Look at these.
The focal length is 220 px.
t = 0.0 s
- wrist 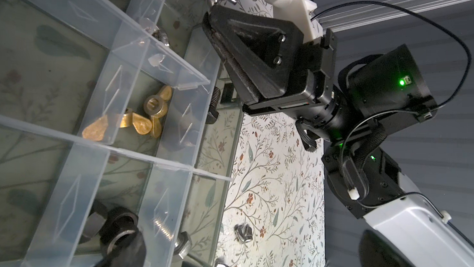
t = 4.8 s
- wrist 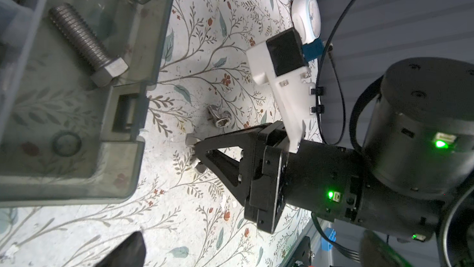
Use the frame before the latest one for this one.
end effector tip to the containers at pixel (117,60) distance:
15.0 cm
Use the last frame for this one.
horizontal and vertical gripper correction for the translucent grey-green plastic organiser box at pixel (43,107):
Left by 13.0 cm / up by 3.3 cm
